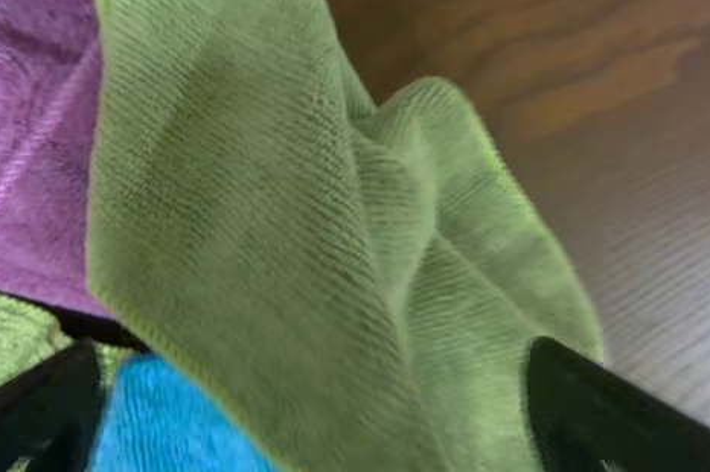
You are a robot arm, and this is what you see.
Are my fingertips within 0.9 in of the blue cloth at pixel (174, 419)? Reply YES or NO.
Answer: NO
What advance is still needed to bring the fingertips level with the duller olive-green cloth at pixel (279, 213)?
Answer: 1.0 in
Up or down, in the image from the gripper's camera, to point the fingers at the duller olive-green cloth at pixel (279, 213)?
Answer: up
